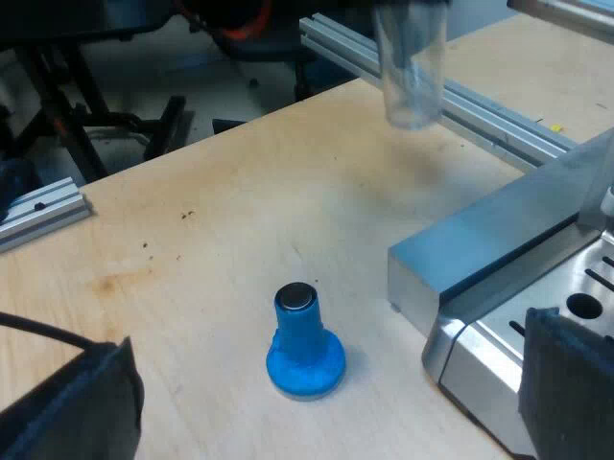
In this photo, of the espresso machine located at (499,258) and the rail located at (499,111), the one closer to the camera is the espresso machine.
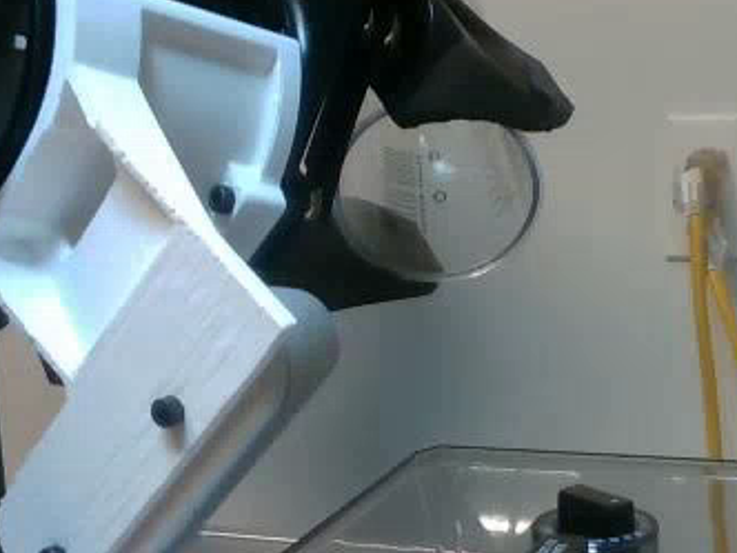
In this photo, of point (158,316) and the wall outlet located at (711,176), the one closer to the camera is point (158,316).
